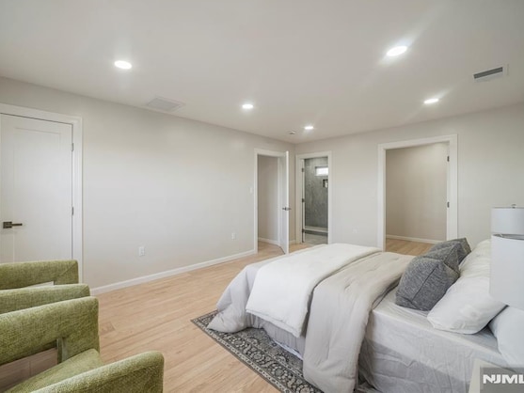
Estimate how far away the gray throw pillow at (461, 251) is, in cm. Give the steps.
Edge pixels: (428, 252), (469, 243)
Actual span ≈ 34.7 cm
Span in the image = √((469 − 428)² + (252 − 243)²) = 42 px
Focal length ≈ 240 px
Distance = focal length × actual span / span in the image = 240 × 34.7 / 42 = 198.3 cm
